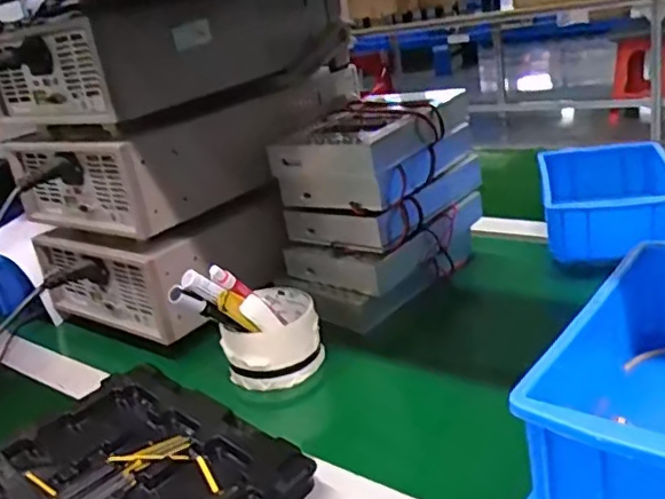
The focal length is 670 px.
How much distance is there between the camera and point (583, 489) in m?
0.29

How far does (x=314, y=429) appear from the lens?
597 millimetres

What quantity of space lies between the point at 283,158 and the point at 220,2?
15.3 cm

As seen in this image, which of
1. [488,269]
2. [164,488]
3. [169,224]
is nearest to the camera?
[164,488]

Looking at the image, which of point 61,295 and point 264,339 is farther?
point 61,295

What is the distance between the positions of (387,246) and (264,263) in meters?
0.15

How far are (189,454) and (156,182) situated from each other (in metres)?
0.24

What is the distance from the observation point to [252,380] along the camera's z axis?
568mm

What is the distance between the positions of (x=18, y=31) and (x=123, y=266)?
25.5 cm

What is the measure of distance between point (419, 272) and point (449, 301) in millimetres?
56

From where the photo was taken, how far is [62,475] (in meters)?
0.44

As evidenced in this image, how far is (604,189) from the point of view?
0.83 meters

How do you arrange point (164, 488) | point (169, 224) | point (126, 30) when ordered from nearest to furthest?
1. point (164, 488)
2. point (126, 30)
3. point (169, 224)

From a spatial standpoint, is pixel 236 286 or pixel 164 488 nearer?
pixel 164 488

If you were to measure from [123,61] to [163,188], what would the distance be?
113 millimetres

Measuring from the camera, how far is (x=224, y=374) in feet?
1.94

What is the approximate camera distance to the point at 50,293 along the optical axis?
693mm

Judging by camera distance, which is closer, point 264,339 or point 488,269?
point 264,339

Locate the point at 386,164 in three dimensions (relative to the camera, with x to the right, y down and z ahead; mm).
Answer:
(49, -78, 616)

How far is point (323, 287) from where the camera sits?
0.65 m

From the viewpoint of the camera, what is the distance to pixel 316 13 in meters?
0.72

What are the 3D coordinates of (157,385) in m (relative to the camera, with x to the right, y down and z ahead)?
(-0.141, 0.109, 0.537)

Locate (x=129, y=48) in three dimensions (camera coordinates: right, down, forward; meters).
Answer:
(-0.169, -0.168, 0.550)
